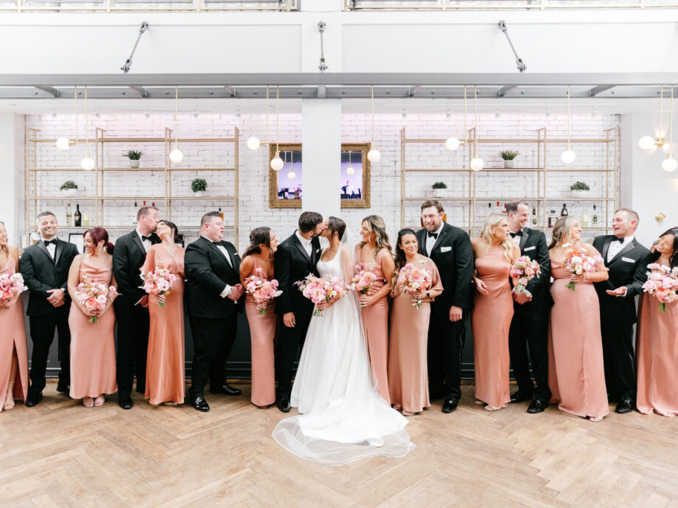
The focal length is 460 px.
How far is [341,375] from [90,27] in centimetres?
554

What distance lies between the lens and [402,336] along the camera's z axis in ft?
13.5

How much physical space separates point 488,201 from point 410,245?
14.6ft

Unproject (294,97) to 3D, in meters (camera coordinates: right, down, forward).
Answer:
(-0.55, -1.93, 5.69)

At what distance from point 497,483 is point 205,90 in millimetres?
4932

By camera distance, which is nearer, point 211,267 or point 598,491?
point 598,491

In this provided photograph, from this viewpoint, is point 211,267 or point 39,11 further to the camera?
point 39,11

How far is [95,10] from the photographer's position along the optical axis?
240 inches

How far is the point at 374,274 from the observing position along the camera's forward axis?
400 centimetres

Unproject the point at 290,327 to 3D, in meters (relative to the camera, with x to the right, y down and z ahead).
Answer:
(-0.45, 0.68, 4.26)

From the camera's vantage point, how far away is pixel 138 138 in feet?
25.0

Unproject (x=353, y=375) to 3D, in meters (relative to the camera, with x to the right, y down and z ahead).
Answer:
(0.12, 1.04, 3.96)

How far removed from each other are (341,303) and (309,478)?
1519 millimetres

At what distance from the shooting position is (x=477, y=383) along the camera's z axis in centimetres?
433

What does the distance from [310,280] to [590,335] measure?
2479 mm

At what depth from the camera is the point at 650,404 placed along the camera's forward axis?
13.8ft

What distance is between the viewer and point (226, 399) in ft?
14.7

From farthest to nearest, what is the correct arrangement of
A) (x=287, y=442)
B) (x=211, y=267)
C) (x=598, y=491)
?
(x=211, y=267), (x=287, y=442), (x=598, y=491)

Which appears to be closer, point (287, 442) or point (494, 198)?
point (287, 442)

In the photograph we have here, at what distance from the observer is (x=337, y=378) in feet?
13.1

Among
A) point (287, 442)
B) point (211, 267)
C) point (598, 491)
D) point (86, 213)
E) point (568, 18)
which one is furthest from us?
point (86, 213)

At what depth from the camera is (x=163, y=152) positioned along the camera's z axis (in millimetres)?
7918

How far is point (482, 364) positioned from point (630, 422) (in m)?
1.28
